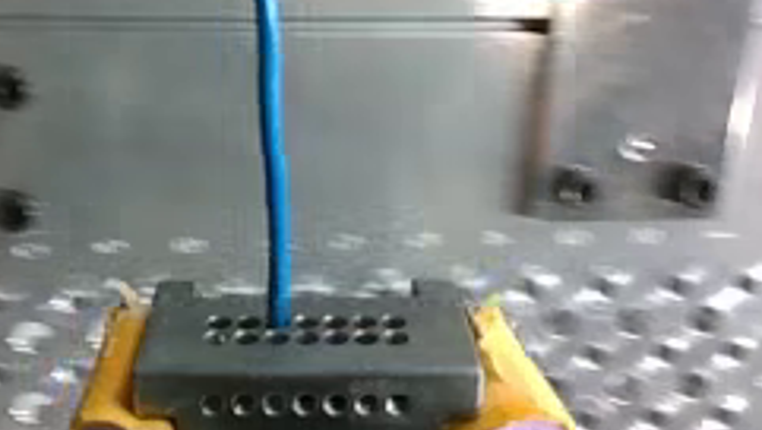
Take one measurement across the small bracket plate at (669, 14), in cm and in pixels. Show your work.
True size ≈ 4.8 cm
Edge pixels: (558, 0), (749, 25)
Size in the image = √((749 − 558)² + (25 − 0)²) = 193 px
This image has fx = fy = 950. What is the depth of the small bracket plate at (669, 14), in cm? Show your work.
Depth = focal length × true size ÷ size in the image = 950 × 4.8 ÷ 193 = 23.6 cm
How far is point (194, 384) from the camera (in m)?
0.11
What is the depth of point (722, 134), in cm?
23.9
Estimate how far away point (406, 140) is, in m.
0.24
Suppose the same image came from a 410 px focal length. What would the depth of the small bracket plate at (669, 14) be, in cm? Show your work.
Depth = focal length × true size ÷ size in the image = 410 × 4.8 ÷ 193 = 10.2 cm
